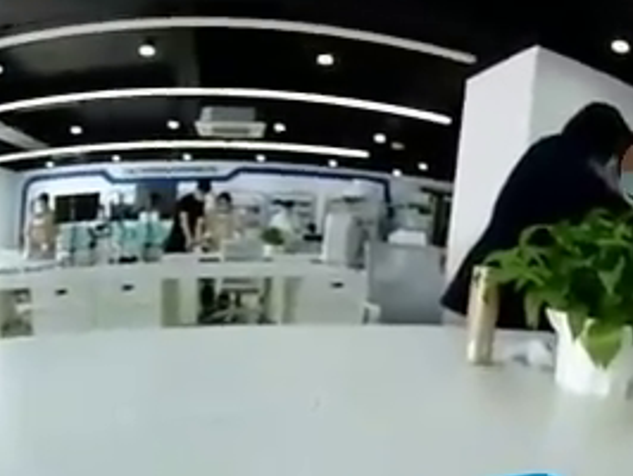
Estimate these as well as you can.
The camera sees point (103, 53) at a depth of 4.0 m.
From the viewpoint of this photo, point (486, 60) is 3.5 m away.
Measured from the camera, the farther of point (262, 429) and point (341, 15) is point (341, 15).
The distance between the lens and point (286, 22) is 3.5 m.
